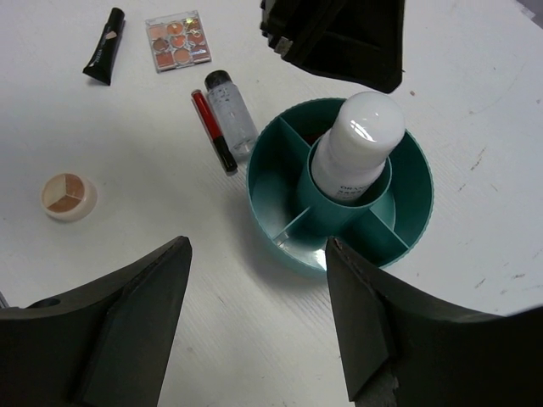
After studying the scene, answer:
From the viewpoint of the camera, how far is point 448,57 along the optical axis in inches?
16.47

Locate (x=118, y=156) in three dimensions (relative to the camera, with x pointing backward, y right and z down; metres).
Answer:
(-0.356, -0.165, -0.056)

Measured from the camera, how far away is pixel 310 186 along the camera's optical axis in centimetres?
23.8

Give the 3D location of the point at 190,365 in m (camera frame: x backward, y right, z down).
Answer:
(-0.301, -0.074, 0.143)

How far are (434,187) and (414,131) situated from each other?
71mm

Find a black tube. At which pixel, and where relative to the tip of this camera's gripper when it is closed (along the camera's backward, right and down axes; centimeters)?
[103,46], offset (-22.6, -18.6, -20.2)

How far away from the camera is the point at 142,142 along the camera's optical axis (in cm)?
36.2

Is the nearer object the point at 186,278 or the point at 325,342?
the point at 186,278

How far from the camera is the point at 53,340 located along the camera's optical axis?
0.057 metres

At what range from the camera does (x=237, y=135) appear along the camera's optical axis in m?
0.340

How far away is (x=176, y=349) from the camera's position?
0.998 feet

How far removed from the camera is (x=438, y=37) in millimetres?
427

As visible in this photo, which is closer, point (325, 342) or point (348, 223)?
point (348, 223)

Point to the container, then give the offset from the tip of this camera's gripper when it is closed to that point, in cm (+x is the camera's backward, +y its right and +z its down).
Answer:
(424, 182), offset (-12.4, 13.2, -3.8)

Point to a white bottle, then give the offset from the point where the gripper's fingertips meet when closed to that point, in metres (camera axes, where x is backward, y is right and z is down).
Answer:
(364, 136), offset (-0.022, 0.054, -0.054)

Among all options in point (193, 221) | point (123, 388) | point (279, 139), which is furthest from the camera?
point (193, 221)

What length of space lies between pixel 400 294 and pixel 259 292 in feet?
0.818

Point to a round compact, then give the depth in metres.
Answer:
[65,196], 0.325 metres

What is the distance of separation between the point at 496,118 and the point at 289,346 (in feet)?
1.178

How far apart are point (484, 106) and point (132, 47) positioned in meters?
0.433

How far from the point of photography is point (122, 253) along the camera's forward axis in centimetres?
32.7

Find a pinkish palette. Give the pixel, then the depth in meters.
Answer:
(176,41), 0.397 meters

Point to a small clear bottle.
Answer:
(230, 113)
